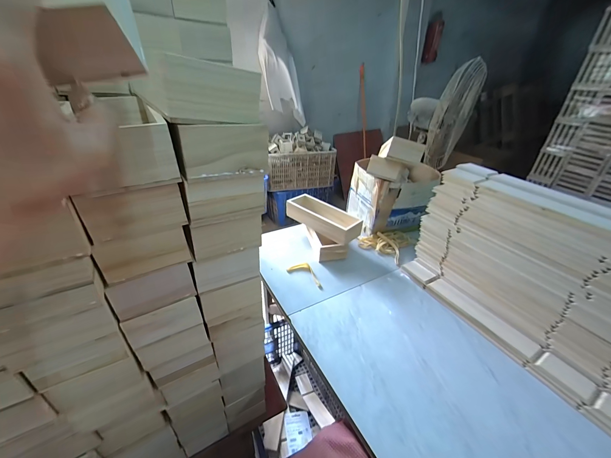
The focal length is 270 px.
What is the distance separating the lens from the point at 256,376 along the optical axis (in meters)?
0.631

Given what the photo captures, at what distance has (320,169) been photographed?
7.191 feet

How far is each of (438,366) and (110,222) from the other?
0.678 meters

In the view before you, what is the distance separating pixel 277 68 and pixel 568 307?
7.386 feet

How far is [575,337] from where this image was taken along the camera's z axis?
55.7 centimetres

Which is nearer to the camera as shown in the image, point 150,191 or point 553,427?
point 150,191

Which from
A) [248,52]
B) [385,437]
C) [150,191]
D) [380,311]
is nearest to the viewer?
[150,191]

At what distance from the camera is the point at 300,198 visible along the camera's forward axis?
1.047 m

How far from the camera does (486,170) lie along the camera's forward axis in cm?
74.4

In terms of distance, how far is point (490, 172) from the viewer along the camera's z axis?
0.738 meters

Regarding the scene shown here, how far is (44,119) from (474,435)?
2.383ft

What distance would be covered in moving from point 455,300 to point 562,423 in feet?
0.983

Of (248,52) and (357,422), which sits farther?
(248,52)

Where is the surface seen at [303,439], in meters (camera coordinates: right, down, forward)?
(-0.008, 0.821, 1.036)

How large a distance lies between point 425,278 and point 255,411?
1.976 feet

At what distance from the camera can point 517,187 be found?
64.4cm

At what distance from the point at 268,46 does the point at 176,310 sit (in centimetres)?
222.9

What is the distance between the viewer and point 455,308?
0.734 metres

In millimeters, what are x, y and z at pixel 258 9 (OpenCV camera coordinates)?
(-346, -1602, 1941)

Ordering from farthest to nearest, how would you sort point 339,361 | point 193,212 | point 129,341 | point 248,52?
1. point 248,52
2. point 339,361
3. point 129,341
4. point 193,212

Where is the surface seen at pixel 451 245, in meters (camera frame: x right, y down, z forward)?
(0.414, 0.045, 0.753)

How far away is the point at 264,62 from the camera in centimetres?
210.2

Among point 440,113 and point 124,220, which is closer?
point 124,220
